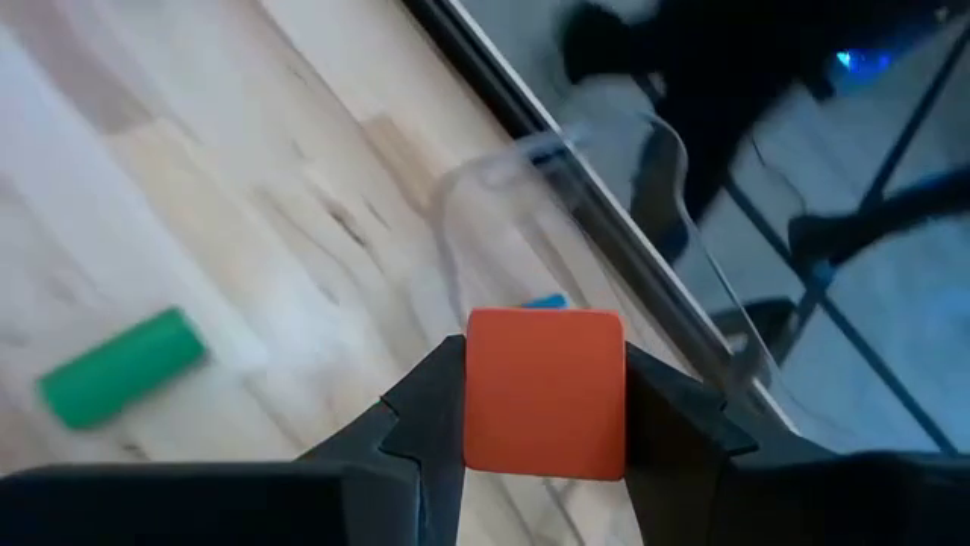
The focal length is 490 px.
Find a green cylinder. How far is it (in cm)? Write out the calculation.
Position in the image: (102, 379)
Edges: (105, 342), (139, 397)
Size in the image = √((139 - 105)² + (397 - 342)²) = 65 px
Physical size ≈ 3.0 cm
Depth = focal length × physical size / size in the image = 490 × 3.0 / 65 = 22.6 cm
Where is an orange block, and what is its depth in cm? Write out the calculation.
Position in the image: (543, 354)
Edges: (543, 476), (547, 310)
Size in the image = √((547 - 543)² + (476 - 310)²) = 166 px
Physical size ≈ 2.9 cm
Depth = focal length × physical size / size in the image = 490 × 2.9 / 166 = 8.6 cm
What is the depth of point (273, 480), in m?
0.035
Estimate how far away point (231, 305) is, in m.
0.266
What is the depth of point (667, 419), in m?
0.071
